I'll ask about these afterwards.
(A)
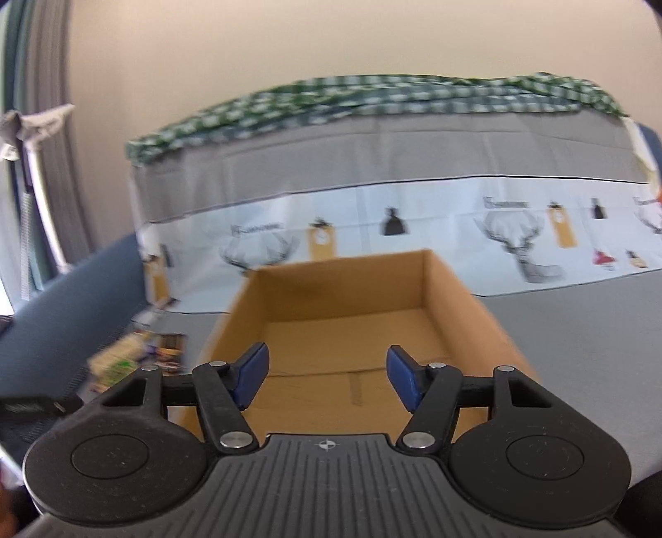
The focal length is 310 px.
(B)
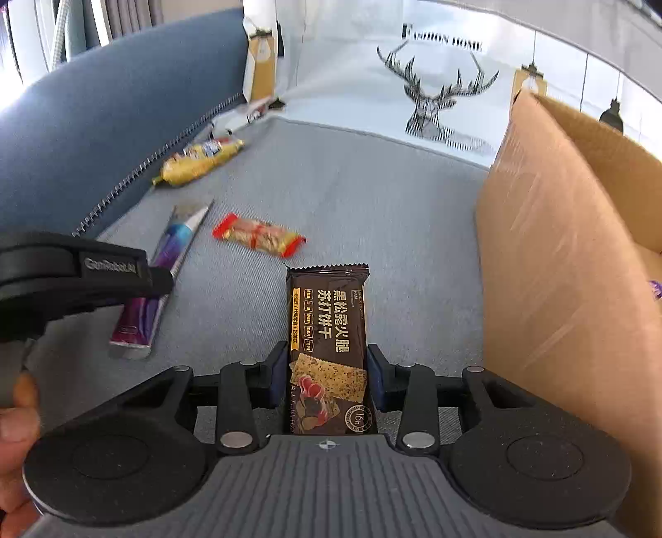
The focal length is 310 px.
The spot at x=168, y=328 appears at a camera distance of 19 cm.
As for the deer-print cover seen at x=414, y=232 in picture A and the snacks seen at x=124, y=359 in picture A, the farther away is the deer-print cover.
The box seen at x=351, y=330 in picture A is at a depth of 47 cm.
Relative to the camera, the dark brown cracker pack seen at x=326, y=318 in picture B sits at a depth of 14 cm.
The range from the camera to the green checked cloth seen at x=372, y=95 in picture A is 65 cm.
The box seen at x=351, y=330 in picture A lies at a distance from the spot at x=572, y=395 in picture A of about 35 cm.
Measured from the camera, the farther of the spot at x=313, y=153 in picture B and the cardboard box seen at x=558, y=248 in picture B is the spot at x=313, y=153 in picture B.
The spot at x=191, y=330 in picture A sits 57 cm from the camera.
